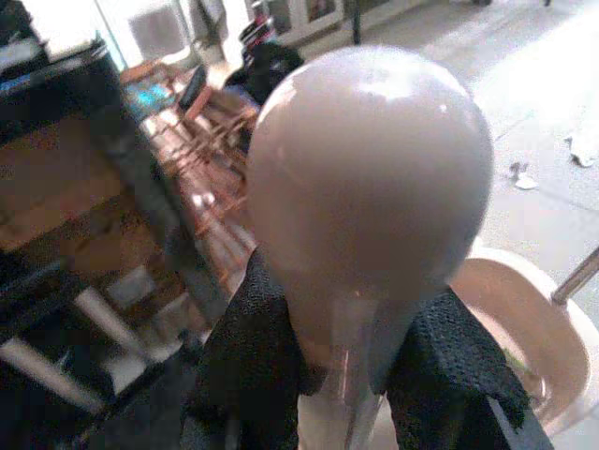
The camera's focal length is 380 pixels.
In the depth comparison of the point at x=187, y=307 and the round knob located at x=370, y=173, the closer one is the round knob located at x=370, y=173.
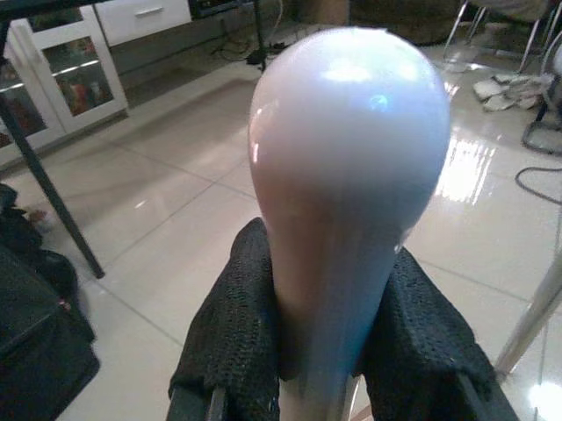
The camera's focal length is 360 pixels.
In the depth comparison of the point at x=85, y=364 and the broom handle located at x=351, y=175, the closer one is the broom handle located at x=351, y=175.
